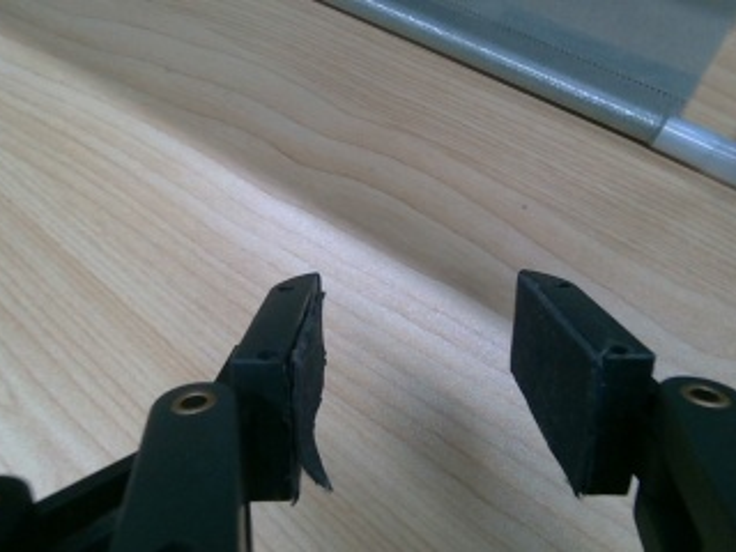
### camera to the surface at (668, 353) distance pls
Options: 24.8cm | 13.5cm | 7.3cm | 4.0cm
13.5cm

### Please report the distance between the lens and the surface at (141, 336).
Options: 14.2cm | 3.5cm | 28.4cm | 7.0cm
14.2cm

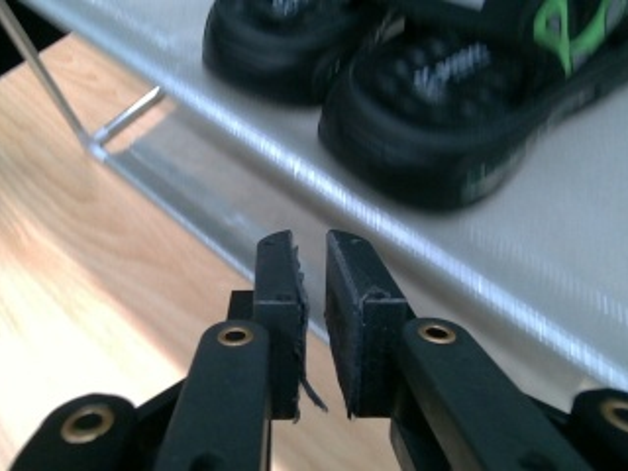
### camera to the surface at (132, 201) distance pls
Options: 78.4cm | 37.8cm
37.8cm

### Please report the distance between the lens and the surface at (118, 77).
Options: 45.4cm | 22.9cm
45.4cm

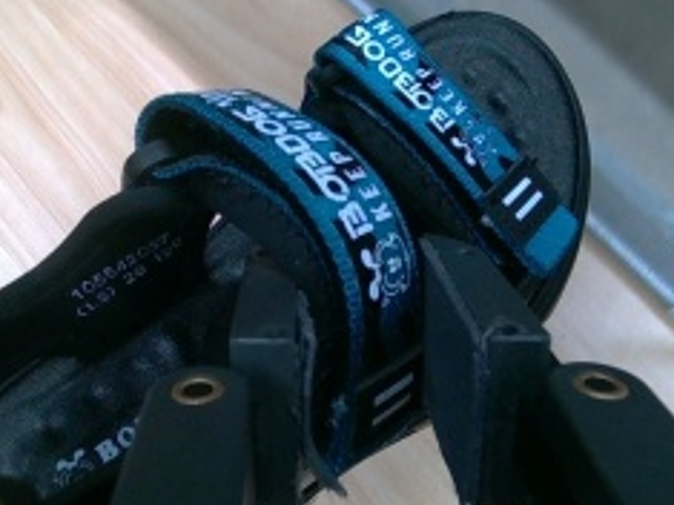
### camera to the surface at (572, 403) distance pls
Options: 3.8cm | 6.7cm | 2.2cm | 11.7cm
6.7cm

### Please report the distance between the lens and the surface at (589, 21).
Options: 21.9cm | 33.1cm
33.1cm

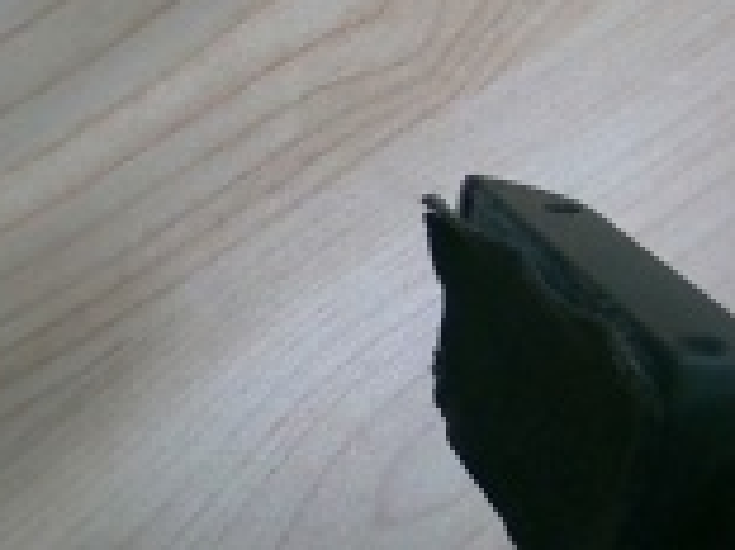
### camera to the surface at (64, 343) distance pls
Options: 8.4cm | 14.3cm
14.3cm

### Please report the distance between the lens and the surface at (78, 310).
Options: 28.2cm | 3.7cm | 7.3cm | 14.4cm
14.4cm

